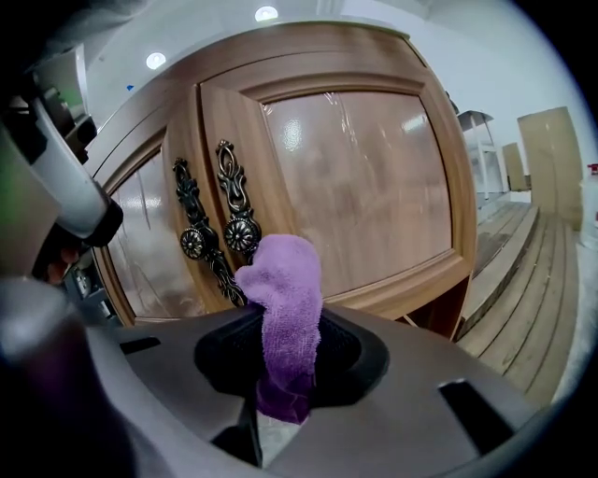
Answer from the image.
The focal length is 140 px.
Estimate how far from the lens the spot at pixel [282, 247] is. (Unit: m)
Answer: 0.089
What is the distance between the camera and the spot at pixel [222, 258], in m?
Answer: 0.099
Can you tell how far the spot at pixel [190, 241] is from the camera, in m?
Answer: 0.090
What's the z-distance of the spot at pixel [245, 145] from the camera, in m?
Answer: 0.091
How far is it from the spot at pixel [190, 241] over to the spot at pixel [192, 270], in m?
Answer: 0.032
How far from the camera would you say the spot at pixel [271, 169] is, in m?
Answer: 0.096
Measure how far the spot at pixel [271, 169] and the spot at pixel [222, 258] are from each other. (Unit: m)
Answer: 0.075
